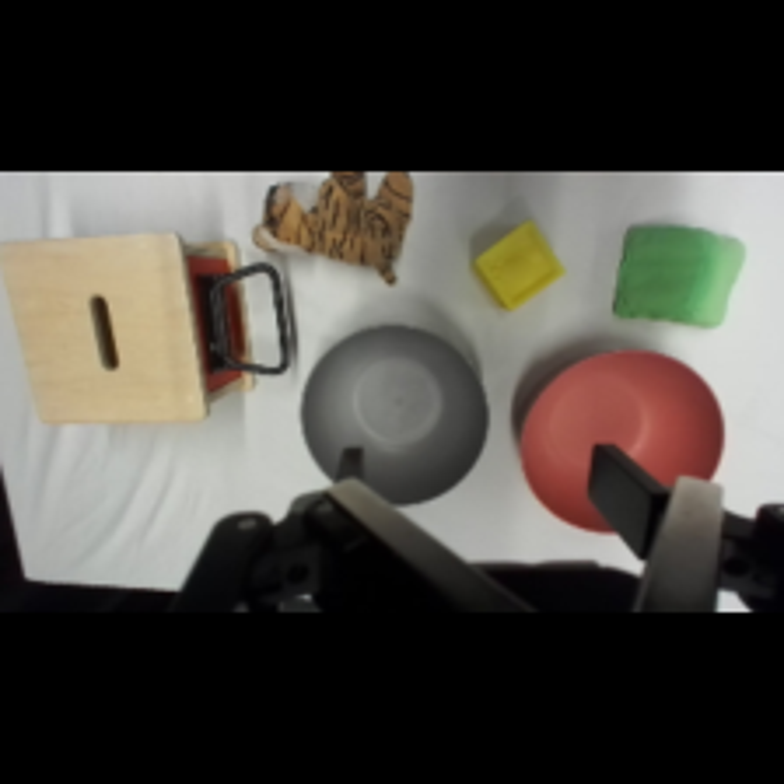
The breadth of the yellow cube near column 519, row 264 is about 6 centimeters.
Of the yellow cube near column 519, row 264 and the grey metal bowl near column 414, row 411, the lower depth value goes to the yellow cube.
